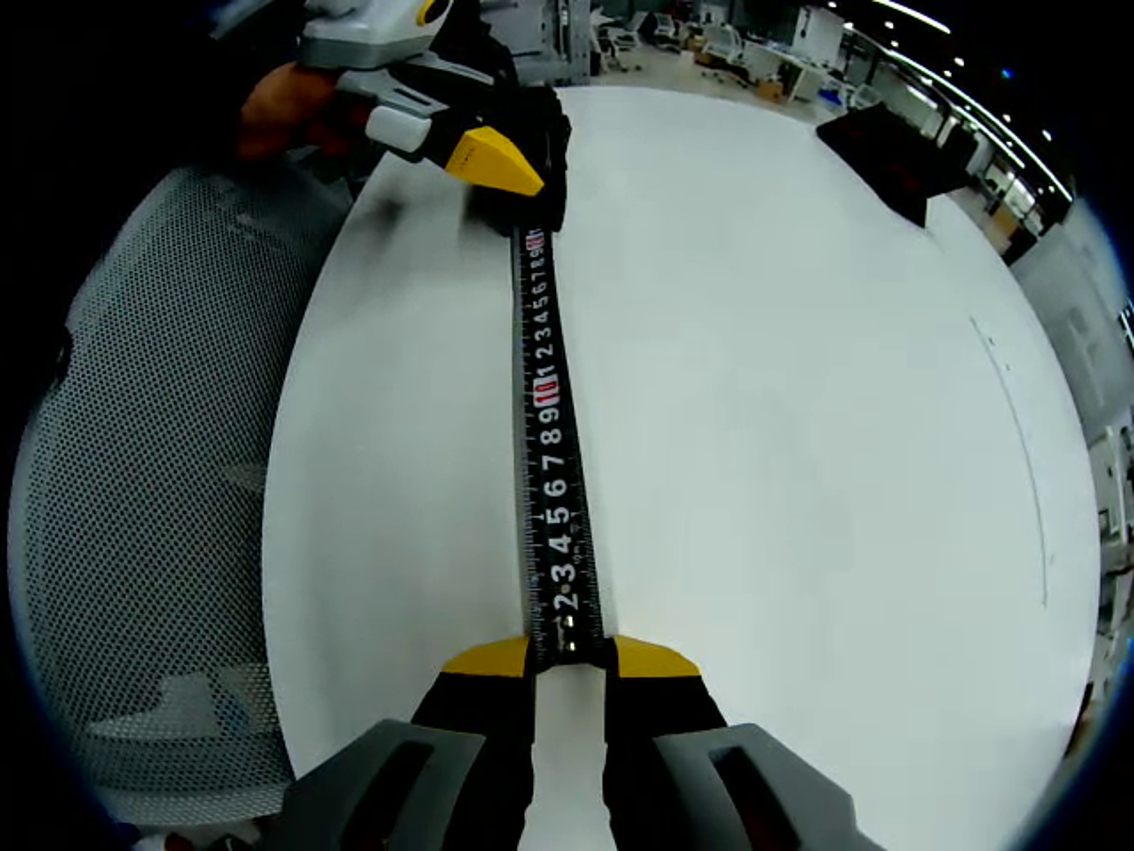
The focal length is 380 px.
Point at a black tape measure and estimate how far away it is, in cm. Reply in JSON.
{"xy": [564, 612], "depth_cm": 11.1}
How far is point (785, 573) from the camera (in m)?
0.13
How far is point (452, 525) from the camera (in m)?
0.14
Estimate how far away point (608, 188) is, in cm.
20.6
